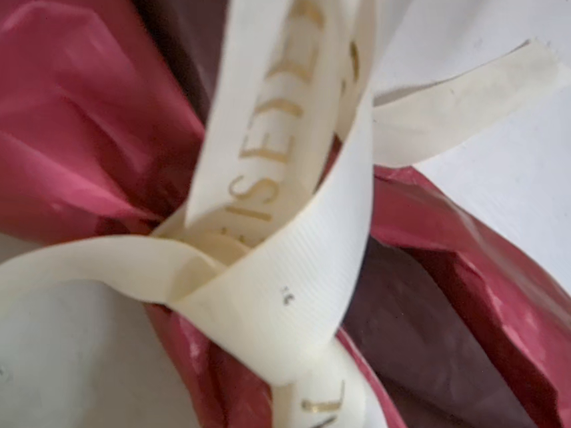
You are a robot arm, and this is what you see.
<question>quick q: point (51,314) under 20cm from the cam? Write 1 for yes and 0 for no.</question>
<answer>1</answer>
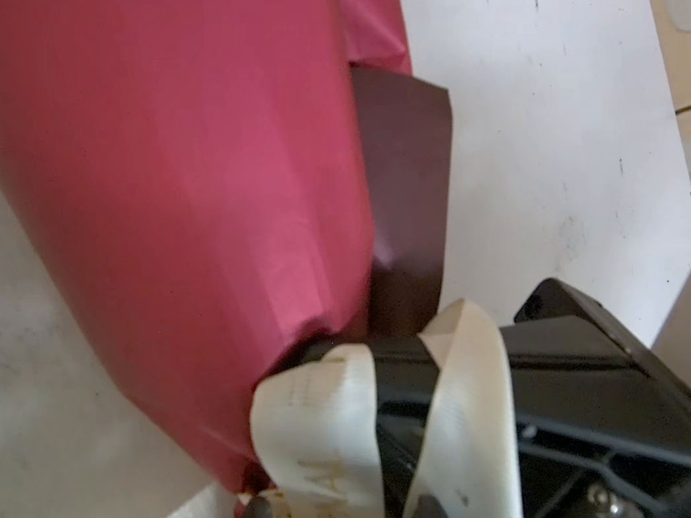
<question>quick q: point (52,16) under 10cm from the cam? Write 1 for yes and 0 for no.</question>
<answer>1</answer>
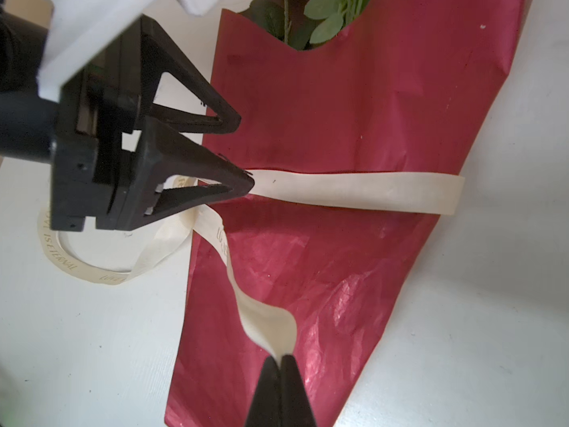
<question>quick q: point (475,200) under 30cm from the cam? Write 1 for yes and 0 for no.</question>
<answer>1</answer>
